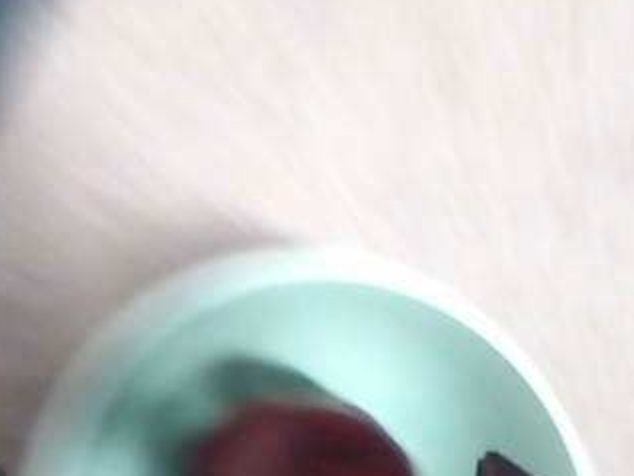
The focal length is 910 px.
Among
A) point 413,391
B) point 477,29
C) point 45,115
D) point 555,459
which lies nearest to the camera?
point 555,459

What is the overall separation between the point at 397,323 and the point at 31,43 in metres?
0.14

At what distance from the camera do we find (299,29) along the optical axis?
286 millimetres

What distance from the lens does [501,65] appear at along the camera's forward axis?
29.2 cm

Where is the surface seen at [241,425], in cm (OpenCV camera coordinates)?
(-1.8, 4.5, 21.4)

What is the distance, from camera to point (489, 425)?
226 millimetres

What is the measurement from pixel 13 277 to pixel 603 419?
0.574 ft

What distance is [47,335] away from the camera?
9.98 inches

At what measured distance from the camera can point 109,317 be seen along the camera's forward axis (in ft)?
0.84

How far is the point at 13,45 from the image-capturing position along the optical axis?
27.0 centimetres

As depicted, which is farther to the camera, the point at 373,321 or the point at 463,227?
the point at 463,227

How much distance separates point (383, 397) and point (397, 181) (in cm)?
6.7

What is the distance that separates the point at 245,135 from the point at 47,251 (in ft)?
0.23

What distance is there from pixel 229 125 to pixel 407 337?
3.51 inches

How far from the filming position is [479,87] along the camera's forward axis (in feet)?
0.95

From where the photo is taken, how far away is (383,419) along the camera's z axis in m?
0.25

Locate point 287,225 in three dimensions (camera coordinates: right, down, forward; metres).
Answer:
(-0.009, -0.004, 0.271)

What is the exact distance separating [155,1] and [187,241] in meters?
0.08

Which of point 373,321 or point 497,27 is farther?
point 497,27

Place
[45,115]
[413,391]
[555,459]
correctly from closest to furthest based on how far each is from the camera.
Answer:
[555,459] → [413,391] → [45,115]

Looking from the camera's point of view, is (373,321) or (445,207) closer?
(373,321)

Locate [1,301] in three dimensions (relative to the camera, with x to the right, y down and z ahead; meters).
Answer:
(-0.090, 0.018, 0.254)

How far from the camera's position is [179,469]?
0.24m
